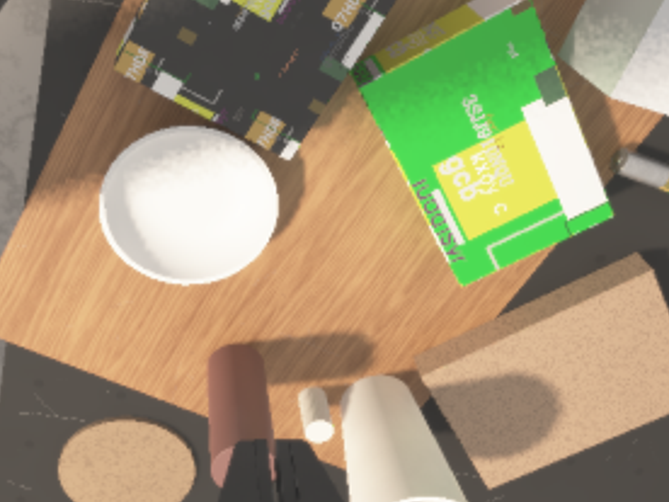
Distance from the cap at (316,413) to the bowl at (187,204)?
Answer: 155 millimetres
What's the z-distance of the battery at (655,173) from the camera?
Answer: 479 millimetres
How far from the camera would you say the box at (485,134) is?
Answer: 433 millimetres
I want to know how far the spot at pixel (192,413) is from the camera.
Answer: 535 millimetres
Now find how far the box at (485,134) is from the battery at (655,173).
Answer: 107 millimetres
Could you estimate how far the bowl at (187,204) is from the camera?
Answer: 453 millimetres
